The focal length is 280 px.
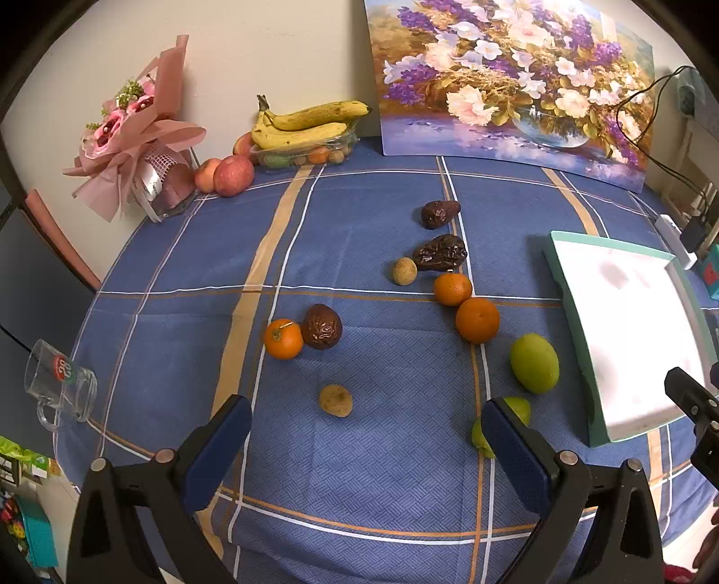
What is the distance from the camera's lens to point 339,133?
383 millimetres

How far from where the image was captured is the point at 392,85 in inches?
12.72

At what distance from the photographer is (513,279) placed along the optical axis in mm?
259

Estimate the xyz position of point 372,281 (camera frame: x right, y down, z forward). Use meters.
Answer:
(0.009, -0.035, 0.277)

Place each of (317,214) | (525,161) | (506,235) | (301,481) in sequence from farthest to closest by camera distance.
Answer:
(525,161)
(317,214)
(506,235)
(301,481)

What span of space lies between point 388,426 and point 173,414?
0.217 metres

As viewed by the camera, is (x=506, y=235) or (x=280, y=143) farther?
(x=280, y=143)

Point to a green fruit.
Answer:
[517, 407]

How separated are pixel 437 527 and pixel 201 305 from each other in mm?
331

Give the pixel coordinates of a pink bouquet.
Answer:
(135, 135)

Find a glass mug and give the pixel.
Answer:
(61, 387)

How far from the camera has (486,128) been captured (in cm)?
35.0

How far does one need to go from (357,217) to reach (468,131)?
0.264 meters

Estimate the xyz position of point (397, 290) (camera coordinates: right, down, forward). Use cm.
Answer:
(3.3, -2.5, 26.7)

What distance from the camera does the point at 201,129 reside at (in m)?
0.291

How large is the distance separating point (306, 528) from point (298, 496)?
0.028m

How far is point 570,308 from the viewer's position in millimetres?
212

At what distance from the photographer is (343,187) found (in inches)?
14.62

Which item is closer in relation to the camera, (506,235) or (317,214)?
(506,235)

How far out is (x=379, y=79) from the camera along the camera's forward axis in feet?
1.042
